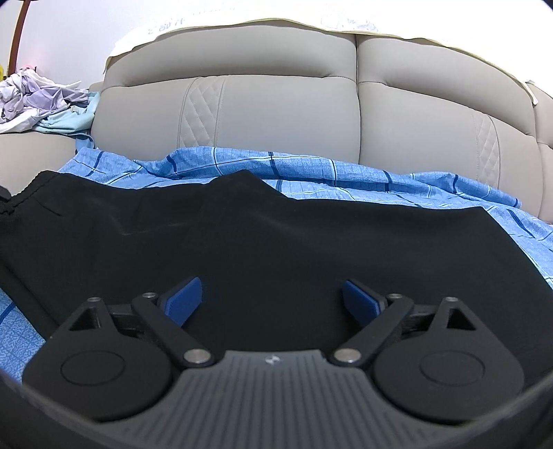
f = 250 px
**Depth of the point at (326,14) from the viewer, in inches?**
20.6 inches or so.

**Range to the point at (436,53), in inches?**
It's roughly 18.4 inches from the lens.

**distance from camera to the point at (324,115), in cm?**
The point at (324,115) sits about 48.1 centimetres away.

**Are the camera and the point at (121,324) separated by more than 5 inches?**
nope

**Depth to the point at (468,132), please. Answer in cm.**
46.5 centimetres.

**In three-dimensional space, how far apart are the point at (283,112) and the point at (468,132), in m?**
The distance is about 0.439 metres.

